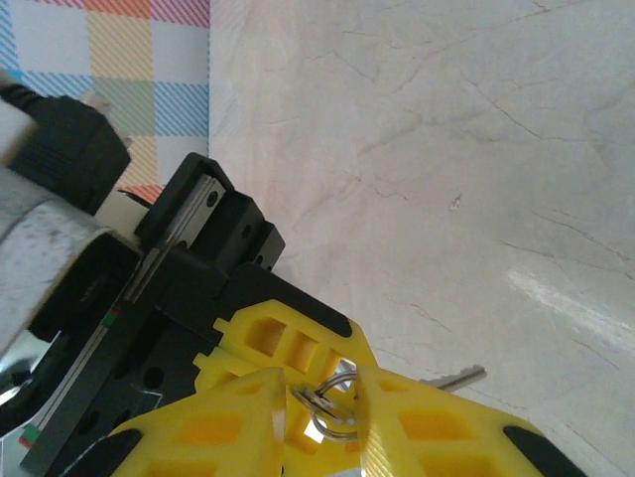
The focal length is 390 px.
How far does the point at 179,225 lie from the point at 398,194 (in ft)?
0.519

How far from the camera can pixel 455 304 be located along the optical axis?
21.6 cm

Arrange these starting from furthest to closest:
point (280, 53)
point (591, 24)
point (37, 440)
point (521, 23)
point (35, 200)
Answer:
1. point (280, 53)
2. point (521, 23)
3. point (591, 24)
4. point (37, 440)
5. point (35, 200)

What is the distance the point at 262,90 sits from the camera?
424 mm

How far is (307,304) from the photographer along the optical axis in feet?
0.384

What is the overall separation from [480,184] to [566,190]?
4.1 centimetres

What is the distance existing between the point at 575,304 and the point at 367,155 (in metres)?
0.158

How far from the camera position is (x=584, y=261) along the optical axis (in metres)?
0.154

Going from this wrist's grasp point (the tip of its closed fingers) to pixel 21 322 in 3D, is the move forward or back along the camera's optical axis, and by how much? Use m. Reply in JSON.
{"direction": "back", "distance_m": 0.034}

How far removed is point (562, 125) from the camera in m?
0.157

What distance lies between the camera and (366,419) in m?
0.074

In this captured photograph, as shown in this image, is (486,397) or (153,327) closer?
(153,327)

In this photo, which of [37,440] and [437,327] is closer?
[37,440]

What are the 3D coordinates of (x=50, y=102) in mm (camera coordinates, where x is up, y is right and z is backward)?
(26, -49, -72)

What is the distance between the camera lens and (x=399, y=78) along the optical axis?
0.775 ft

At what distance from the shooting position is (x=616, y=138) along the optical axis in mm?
140

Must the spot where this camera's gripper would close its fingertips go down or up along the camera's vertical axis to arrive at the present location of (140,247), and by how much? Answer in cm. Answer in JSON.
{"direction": "up", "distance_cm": 3.3}

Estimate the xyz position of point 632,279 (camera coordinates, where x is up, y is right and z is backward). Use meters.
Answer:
(-0.014, 0.116, -0.141)

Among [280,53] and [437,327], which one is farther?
[280,53]

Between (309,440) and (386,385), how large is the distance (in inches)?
1.81

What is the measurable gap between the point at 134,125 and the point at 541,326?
0.653 meters

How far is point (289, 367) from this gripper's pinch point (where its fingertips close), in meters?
0.021

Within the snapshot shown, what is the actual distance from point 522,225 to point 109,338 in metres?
0.171

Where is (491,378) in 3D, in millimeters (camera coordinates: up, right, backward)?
(-71, 92, -199)

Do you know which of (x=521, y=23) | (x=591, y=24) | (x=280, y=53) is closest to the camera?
(x=591, y=24)

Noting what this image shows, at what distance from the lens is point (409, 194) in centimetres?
23.9

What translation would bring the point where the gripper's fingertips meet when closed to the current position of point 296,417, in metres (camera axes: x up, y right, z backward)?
(-0.016, -0.006, -0.018)
